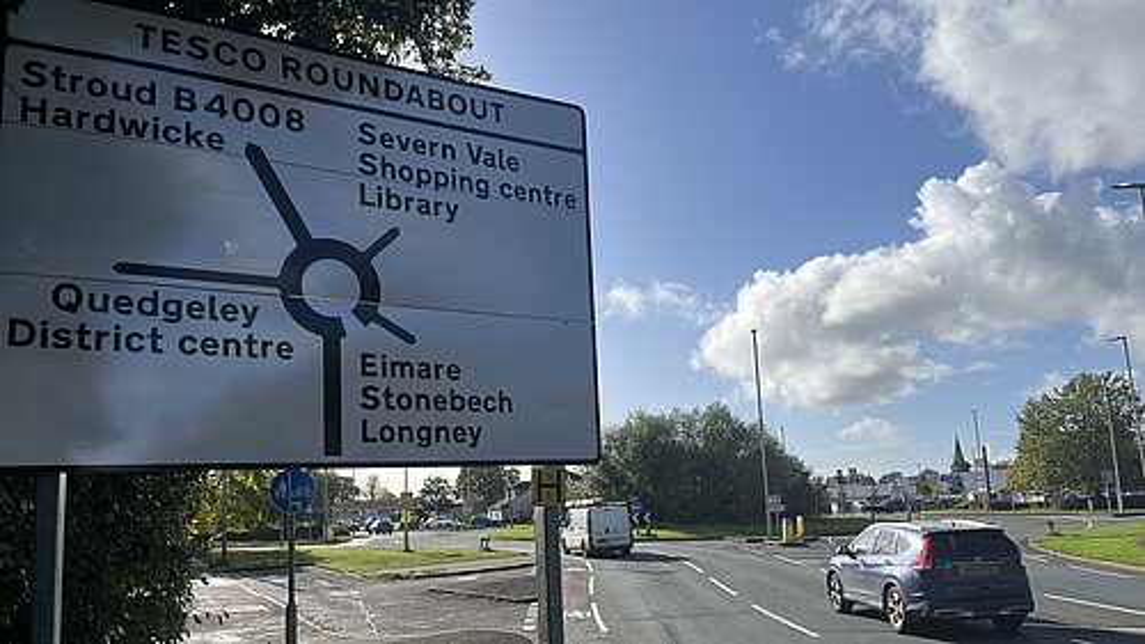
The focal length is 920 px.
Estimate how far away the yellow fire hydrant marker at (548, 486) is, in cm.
310.5
